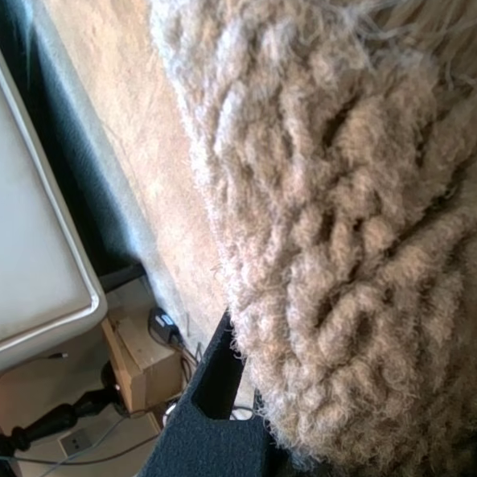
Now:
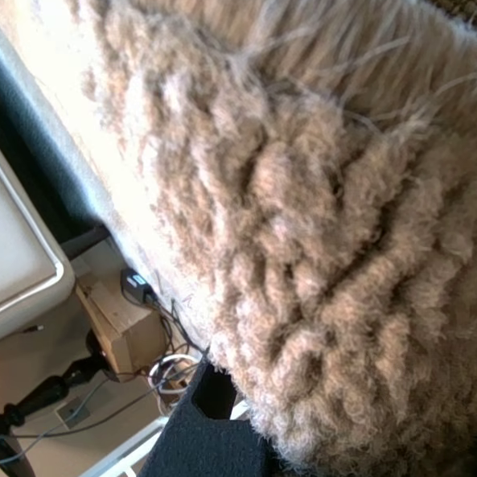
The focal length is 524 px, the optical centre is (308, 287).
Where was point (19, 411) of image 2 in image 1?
[26, 435]
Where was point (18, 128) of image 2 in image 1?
[72, 165]
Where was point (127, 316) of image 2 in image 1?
[150, 354]
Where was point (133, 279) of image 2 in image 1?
[161, 319]
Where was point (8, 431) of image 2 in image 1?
[12, 454]
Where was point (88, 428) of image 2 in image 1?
[91, 463]
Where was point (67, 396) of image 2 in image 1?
[74, 426]
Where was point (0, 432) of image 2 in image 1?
[5, 454]
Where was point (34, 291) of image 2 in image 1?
[69, 319]
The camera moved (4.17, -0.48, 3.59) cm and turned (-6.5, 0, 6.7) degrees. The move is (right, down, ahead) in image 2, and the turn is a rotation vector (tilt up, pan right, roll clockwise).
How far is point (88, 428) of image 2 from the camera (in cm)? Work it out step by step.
In image 1: (91, 463)
Lens distortion: small
Without the rotation = (91, 463) rotated by (6.5, 0, -6.7) degrees = (116, 422)
Parallax in x = 116 - 88 = 28 px
Pixels from centre = 116 - 308 = -192 px
Depth = (focal length * move right - pixels from centre * move ahead) / parallax = (524 * 4.17 - (-192) * 3.59) / 28 = (2185.08 - (-689.28)) / 28 = 2874.36 / 28 = 102.7 cm
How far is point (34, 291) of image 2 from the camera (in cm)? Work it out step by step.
In image 1: (69, 319)
Lens distortion: small
Without the rotation = (69, 319) rotated by (6.5, 0, -6.7) degrees = (72, 287)
Parallax in x = 72 - 34 = 38 px
Pixels from centre = 72 - 308 = -236 px
Depth = (focal length * move right - pixels from centre * move ahead) / parallax = (524 * 4.17 - (-236) * 3.59) / 38 = (2185.08 - (-847.24)) / 38 = 3032.32 / 38 = 79.8 cm
